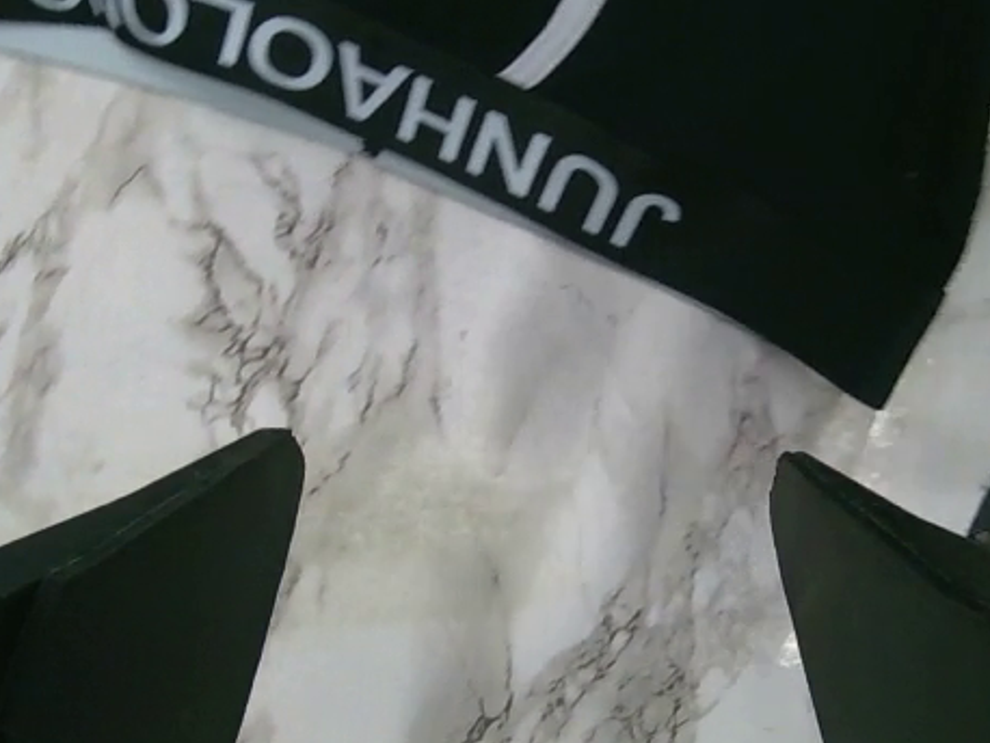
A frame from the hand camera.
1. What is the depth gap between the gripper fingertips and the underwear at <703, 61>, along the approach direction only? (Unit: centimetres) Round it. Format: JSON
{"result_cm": 11}
